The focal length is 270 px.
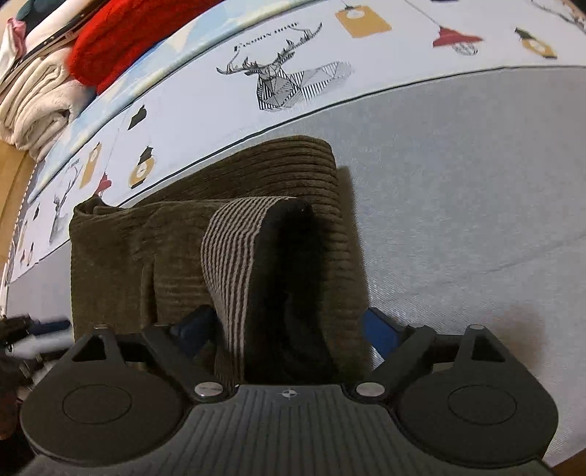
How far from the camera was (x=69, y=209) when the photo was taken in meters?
0.476

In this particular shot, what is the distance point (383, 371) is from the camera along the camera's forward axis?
66mm

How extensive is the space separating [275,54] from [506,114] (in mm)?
321

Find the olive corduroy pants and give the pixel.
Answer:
(176,249)

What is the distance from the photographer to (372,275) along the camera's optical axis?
0.194 metres

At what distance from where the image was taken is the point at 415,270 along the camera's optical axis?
0.600 ft

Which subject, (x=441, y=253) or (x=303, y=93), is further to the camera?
(x=303, y=93)

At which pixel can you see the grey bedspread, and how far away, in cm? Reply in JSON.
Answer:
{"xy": [458, 183], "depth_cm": 18.7}

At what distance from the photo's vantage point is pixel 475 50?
0.214 meters

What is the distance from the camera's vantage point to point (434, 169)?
19.9cm

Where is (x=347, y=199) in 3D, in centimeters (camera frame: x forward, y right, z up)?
(22.1, 4.3, 4.0)

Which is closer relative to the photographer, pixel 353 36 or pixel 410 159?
pixel 410 159

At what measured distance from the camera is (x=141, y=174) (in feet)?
1.191

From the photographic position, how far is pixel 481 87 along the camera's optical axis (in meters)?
0.200

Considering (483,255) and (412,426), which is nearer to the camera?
(412,426)

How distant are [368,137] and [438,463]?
0.247 meters

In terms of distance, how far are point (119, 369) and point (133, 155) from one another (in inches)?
17.83

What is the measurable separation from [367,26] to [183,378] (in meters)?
0.441

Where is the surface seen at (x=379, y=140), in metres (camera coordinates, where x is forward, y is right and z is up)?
(0.227, 0.077, 0.097)
